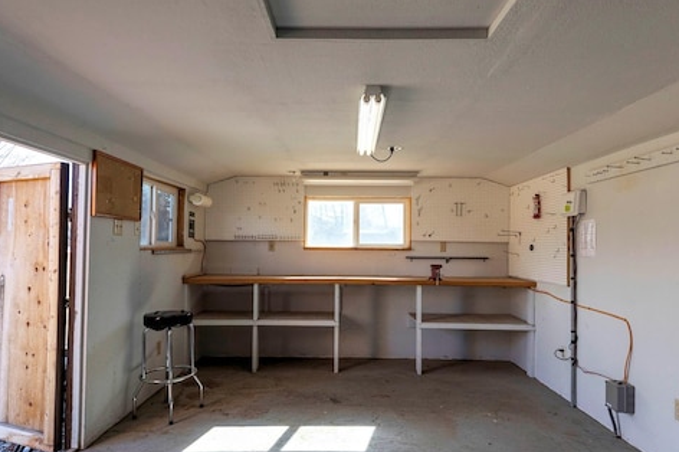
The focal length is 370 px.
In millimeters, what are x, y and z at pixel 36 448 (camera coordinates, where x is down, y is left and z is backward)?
(1487, 2024, -2397)

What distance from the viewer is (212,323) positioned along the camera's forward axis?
3.89m

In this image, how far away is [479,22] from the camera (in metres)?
1.37

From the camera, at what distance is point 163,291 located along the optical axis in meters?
3.53

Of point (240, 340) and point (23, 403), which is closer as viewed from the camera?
point (23, 403)

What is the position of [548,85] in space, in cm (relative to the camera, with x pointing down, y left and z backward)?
(-69, -104, -184)

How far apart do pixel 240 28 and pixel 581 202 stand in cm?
303

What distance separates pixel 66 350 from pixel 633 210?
158 inches

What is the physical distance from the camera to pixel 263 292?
4.55m

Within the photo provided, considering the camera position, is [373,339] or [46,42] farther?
[373,339]

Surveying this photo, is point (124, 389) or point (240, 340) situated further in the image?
point (240, 340)

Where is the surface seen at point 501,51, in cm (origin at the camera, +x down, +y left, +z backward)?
(-71, -66, -152)

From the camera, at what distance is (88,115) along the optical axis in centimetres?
222

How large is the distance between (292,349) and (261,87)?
3.47m

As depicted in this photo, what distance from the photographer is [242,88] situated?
191 cm

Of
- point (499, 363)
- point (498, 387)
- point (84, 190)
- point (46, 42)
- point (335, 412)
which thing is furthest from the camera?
point (499, 363)

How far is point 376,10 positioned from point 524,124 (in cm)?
161

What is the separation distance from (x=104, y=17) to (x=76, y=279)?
1839mm

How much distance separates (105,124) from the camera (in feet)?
7.80

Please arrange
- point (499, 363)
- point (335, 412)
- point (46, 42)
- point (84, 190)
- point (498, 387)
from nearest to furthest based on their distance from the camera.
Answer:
point (46, 42)
point (84, 190)
point (335, 412)
point (498, 387)
point (499, 363)

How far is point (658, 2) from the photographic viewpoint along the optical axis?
1.17 m

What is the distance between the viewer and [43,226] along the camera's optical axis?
2.51 metres

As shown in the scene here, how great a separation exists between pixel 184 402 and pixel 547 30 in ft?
11.7
